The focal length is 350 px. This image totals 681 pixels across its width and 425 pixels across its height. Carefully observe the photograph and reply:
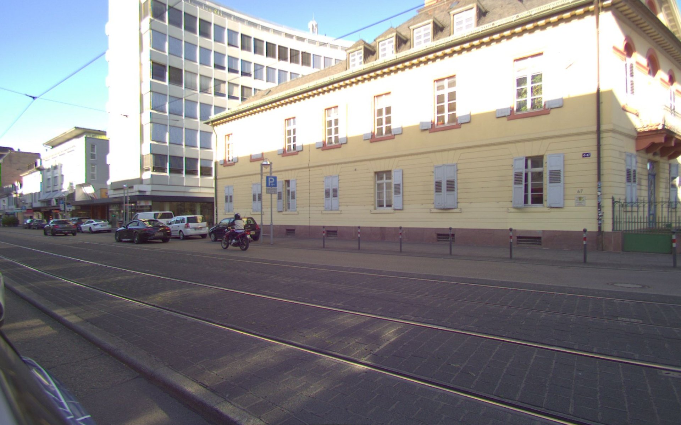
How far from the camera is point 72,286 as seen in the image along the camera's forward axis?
7332mm

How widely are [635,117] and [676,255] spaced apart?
18.5 feet

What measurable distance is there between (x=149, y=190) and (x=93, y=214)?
25.7 meters

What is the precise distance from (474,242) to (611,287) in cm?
891

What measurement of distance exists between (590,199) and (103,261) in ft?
56.5

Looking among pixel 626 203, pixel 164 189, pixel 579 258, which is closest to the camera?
pixel 579 258

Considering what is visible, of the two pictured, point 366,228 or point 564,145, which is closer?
point 564,145

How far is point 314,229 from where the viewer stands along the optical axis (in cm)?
2177

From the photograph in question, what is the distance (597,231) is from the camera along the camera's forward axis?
12920mm

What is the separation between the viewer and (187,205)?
4696 cm

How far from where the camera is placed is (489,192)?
15324 mm

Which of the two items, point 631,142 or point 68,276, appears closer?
point 68,276

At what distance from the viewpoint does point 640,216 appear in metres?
12.3

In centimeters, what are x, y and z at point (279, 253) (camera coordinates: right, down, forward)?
(-235, 173, 1495)

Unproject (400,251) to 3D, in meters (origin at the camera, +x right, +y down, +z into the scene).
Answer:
(2.61, 1.55, 14.07)

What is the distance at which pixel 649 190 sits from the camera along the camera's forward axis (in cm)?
1465

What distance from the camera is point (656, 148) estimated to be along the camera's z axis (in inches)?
567

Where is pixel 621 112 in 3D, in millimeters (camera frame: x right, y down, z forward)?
(10707, -3573, 13209)

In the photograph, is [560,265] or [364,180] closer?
[560,265]

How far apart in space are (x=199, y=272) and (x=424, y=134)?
492 inches

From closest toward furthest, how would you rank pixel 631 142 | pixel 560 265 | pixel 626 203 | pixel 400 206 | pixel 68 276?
pixel 68 276, pixel 560 265, pixel 626 203, pixel 631 142, pixel 400 206

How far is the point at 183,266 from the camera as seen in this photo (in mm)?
10358

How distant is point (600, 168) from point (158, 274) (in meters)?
14.8
